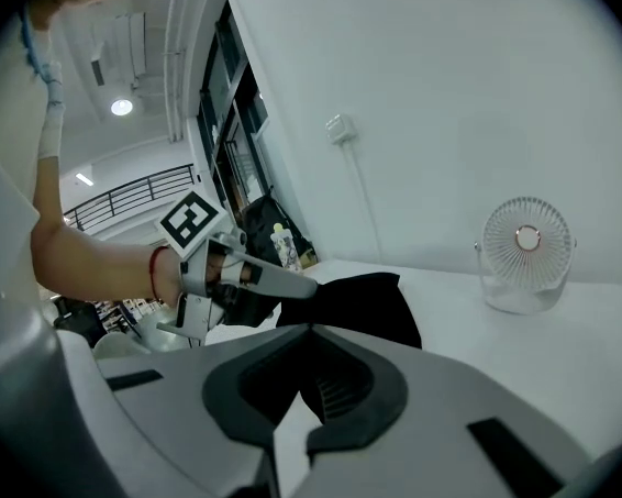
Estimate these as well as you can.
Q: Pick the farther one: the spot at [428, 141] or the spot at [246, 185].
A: The spot at [246, 185]
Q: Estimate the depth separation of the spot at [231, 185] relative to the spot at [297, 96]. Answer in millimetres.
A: 2352 mm
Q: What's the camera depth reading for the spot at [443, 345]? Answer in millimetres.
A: 192 mm
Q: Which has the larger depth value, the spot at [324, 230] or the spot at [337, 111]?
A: The spot at [324, 230]
